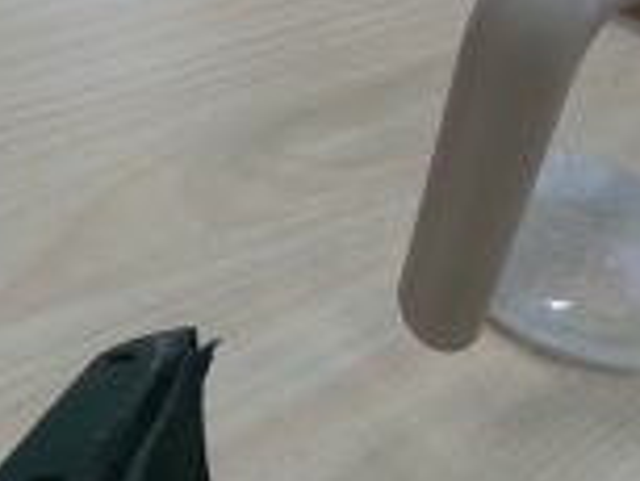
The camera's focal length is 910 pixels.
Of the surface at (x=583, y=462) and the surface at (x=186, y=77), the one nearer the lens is the surface at (x=583, y=462).
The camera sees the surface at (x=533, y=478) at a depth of 166 mm.
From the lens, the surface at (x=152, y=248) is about 207 mm away.
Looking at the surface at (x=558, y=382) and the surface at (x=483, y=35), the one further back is the surface at (x=558, y=382).
